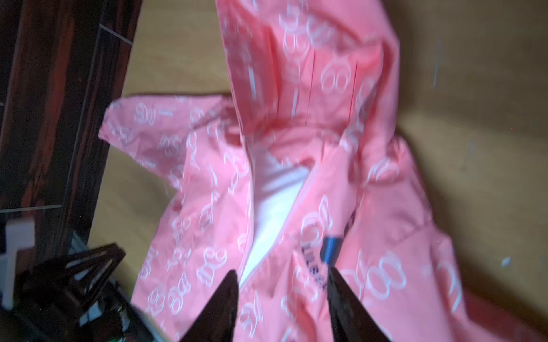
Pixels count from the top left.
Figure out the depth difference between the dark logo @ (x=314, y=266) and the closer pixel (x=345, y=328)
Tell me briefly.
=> 161 mm farther.
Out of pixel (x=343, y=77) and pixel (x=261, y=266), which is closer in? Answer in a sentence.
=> I'd say pixel (x=343, y=77).
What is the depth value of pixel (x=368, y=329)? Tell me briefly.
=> 61 mm from the camera.
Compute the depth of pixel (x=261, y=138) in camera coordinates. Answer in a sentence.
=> I'd estimate 275 mm.
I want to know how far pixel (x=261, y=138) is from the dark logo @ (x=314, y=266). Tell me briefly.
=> Roughly 170 mm in a straight line.
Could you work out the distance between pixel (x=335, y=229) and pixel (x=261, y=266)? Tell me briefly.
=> Close to 133 mm.
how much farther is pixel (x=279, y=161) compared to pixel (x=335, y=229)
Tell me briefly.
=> 65 mm.
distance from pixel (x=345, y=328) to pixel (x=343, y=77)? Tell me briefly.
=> ~246 mm
